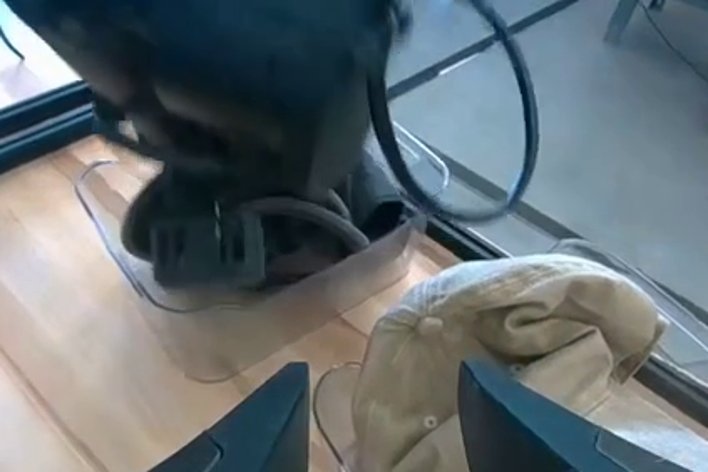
Operator: Let me know the depth of the tan hat @ column 549, row 315.
A. 8.0 inches
B. 5.1 inches
C. 12.5 inches
Robot: C. 12.5 inches
Operator: Left/right offset of the tan hat @ column 549, row 315 with respect to the end effector?
A. 4.3 inches left
B. 4.3 inches right
Robot: B. 4.3 inches right
